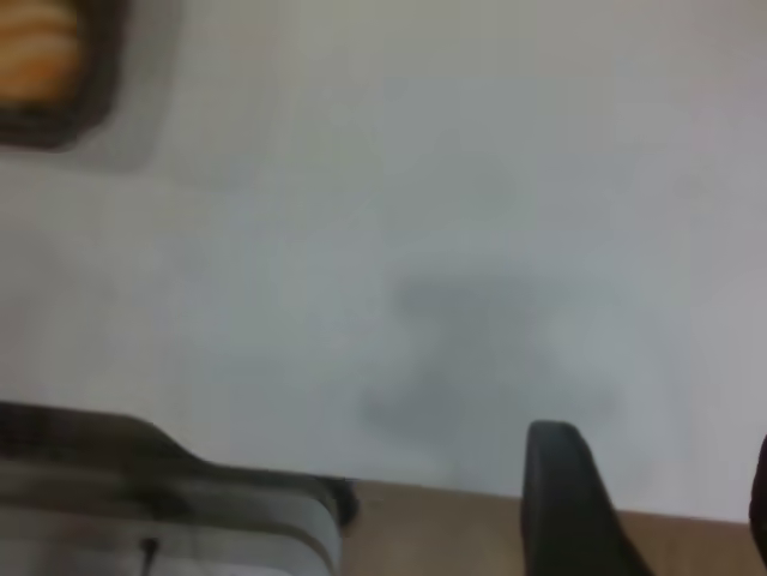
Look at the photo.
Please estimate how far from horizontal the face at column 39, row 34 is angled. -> About 22°
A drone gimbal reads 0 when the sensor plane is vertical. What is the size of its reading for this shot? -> About 86°
